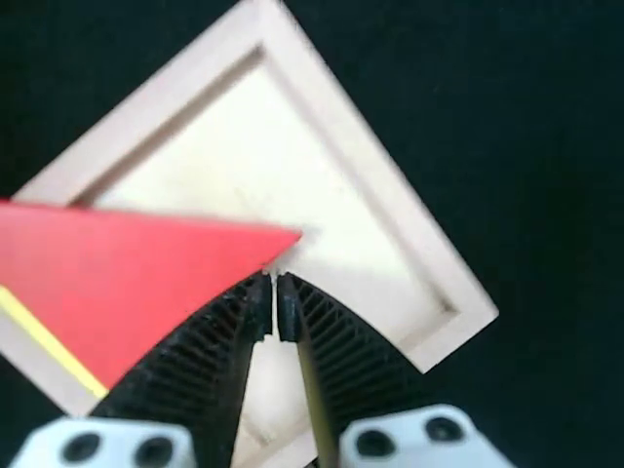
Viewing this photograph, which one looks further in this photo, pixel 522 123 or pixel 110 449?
pixel 522 123

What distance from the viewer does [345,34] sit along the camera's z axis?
132 mm

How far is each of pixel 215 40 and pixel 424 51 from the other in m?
0.063

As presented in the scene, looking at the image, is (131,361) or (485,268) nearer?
(131,361)

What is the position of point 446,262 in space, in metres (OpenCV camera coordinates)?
(0.045, 0.011, 0.142)

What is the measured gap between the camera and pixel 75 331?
0.410 feet

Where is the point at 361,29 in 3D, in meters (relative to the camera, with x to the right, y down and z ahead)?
(0.016, -0.059, 0.132)

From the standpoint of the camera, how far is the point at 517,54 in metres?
0.140

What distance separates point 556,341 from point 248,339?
4.67 inches

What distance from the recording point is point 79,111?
0.413ft

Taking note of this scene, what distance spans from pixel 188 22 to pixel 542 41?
0.356 feet

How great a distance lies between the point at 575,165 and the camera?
150mm

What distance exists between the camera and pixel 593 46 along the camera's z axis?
143mm

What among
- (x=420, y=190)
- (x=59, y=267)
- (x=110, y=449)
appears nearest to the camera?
(x=110, y=449)

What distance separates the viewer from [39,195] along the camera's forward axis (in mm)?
122

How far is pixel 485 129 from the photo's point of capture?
0.469 feet

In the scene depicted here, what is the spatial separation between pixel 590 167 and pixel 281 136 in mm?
106

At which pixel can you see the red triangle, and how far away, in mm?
[128,293], 125 mm
